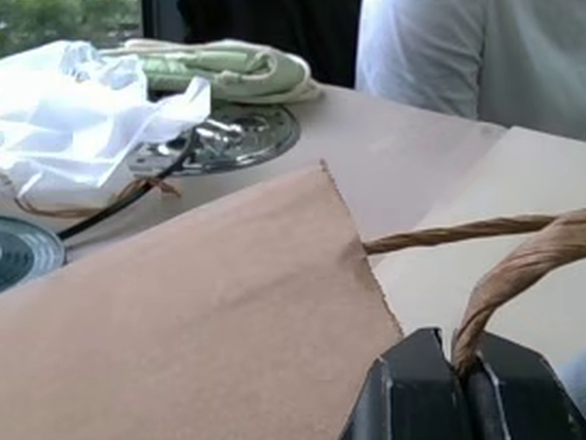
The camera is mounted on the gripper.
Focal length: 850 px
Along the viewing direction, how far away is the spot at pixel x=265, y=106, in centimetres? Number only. 73.3
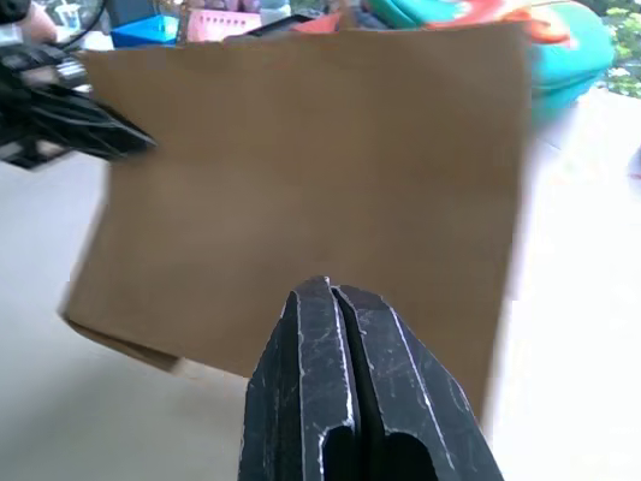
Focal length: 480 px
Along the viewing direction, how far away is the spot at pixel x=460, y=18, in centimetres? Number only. 46.3
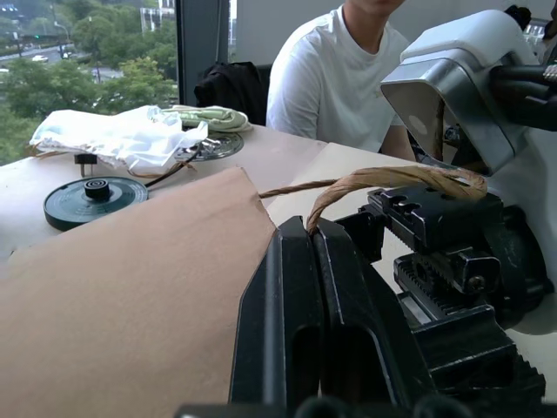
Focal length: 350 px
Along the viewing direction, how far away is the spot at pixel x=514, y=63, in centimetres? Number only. 10.7
